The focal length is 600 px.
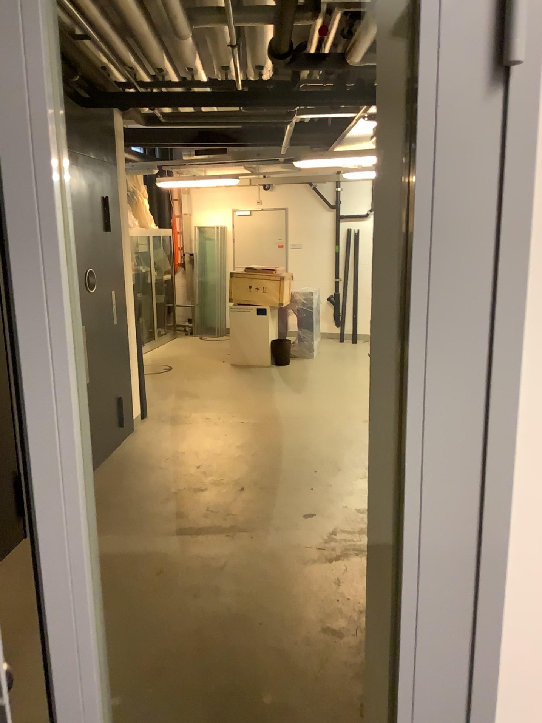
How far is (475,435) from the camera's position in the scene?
72 centimetres

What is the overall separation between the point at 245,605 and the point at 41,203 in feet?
9.36

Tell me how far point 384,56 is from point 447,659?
125 cm

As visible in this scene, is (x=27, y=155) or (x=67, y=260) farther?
(x=67, y=260)

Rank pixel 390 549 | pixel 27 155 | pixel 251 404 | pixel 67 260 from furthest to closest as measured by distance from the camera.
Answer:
1. pixel 251 404
2. pixel 390 549
3. pixel 67 260
4. pixel 27 155

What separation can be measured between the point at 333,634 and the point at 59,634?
240cm

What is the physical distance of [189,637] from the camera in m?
2.90

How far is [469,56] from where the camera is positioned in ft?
2.09

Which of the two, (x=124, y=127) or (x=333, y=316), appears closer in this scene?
(x=124, y=127)

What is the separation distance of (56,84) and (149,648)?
274 centimetres

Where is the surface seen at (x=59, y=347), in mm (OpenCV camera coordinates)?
(-246, -16, 698)

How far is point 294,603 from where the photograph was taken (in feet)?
10.2

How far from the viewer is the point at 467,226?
669 millimetres

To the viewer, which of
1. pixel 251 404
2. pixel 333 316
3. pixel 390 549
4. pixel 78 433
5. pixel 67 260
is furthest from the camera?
pixel 333 316

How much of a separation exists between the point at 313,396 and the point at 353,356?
0.28 meters

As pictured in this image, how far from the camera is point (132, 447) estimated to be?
285 centimetres

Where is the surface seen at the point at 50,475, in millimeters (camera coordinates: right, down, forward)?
(-269, 139, 737)

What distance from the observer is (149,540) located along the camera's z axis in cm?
359

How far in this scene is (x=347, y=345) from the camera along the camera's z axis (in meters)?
3.01

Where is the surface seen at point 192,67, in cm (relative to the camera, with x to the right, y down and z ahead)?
(-35, -132, 268)

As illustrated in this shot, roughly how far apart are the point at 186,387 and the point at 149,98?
1579 millimetres

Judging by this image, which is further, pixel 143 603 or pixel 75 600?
pixel 143 603

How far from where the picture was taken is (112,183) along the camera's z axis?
2.68 meters
